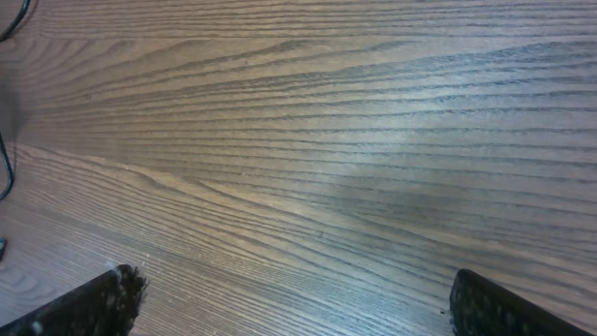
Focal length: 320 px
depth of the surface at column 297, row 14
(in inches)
9.1in.

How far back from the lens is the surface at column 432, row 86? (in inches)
7.8in.

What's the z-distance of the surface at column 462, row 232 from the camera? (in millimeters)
197mm.

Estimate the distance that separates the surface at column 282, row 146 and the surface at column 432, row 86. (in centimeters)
11.3cm.

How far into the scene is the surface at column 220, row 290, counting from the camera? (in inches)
10.8in.

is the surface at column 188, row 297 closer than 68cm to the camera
Yes.

